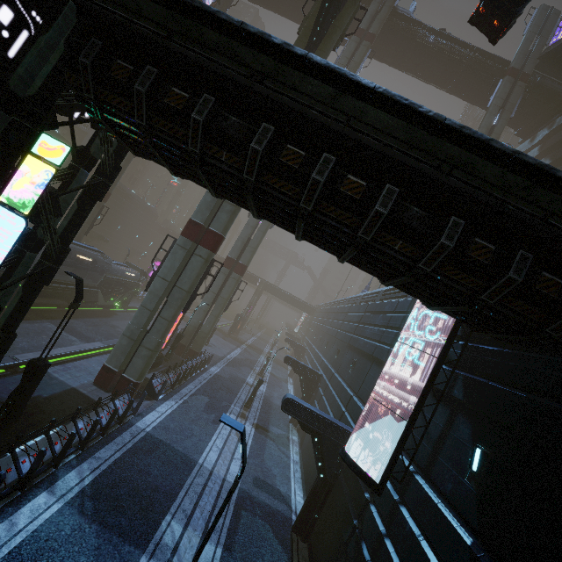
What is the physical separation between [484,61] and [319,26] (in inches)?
1010

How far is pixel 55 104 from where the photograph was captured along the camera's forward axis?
7938mm

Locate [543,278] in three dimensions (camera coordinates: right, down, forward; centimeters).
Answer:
(482, -4, 517)

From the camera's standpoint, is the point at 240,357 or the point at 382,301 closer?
the point at 382,301

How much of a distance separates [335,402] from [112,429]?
39.5 feet

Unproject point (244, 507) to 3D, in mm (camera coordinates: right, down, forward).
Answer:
(-1558, 9706, 12016)

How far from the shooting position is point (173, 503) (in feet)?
34.1

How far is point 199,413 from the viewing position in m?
17.8

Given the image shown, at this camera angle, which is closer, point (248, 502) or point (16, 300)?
point (16, 300)

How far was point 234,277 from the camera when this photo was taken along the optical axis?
26.1 meters

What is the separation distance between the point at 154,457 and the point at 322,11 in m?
23.7

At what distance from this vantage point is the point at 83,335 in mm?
22422

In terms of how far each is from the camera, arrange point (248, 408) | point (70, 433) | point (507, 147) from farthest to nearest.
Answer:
point (248, 408) → point (70, 433) → point (507, 147)

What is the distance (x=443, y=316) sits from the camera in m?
10.8

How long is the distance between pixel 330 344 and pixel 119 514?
2248 centimetres

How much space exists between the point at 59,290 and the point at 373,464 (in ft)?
78.9

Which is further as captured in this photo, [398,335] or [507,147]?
[398,335]

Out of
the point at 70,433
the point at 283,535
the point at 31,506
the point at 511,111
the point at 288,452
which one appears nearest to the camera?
the point at 31,506

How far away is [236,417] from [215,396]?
253 centimetres

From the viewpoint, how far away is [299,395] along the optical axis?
30.7 meters

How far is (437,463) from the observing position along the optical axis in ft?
25.2

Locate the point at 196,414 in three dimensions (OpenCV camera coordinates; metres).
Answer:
(-5.22, 8.25, 17.31)

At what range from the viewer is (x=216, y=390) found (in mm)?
22641
